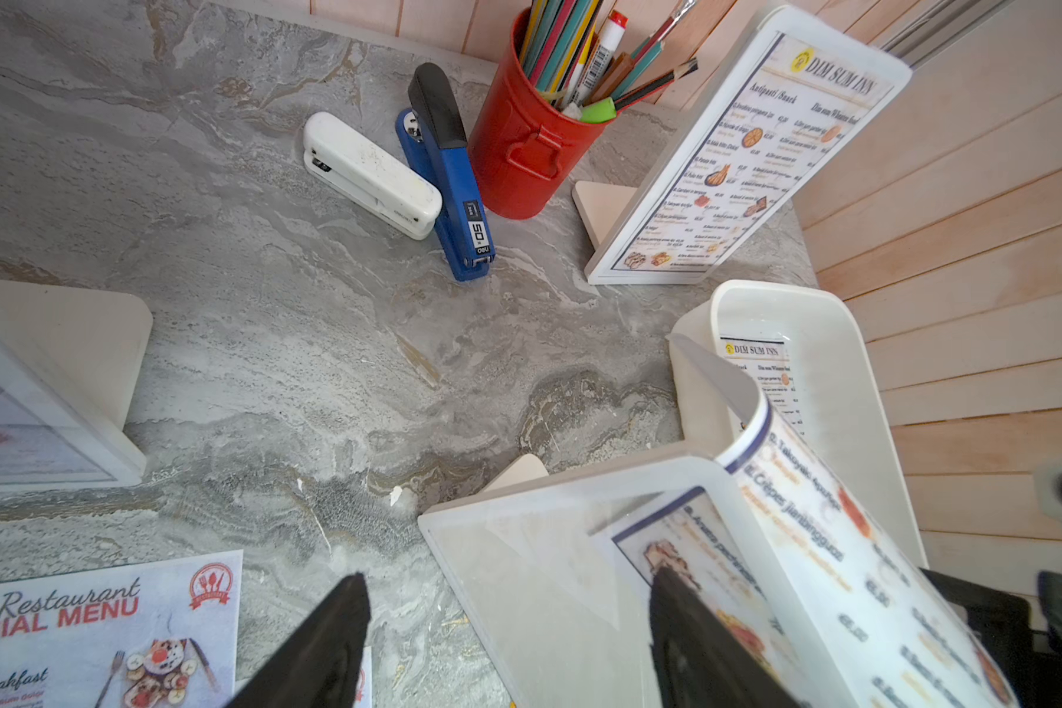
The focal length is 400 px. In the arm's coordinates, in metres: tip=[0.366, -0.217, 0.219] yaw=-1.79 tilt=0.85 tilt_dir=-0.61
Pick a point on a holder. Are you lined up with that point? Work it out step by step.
Holder: pixel (504, 538)
Going straight down, the gripper lands at: (389, 527)
Offset right in the image ≈ 0.045 m
Offset up in the image ≈ 0.000 m
Image right, in the arm's axes = (cos(yaw), sin(yaw)) = (cos(-1.79), sin(-1.79)) = (-0.217, -0.976)
Image up, in the arm's axes = (-sin(yaw), cos(yaw)) = (0.976, -0.217)
Move = offset right × image right + offset up × image up = 0.045 × (-0.217, -0.976) + 0.000 × (0.976, -0.217) = (-0.010, -0.044) m
Target = tip + move = (0.366, -0.217) + (-0.010, -0.044) = (0.356, -0.261) m
Distance to move = √((-0.010)² + (-0.044)²) = 0.045 m
Lined up (within 0.02 m)? 0.045 ≥ 0.02, so no
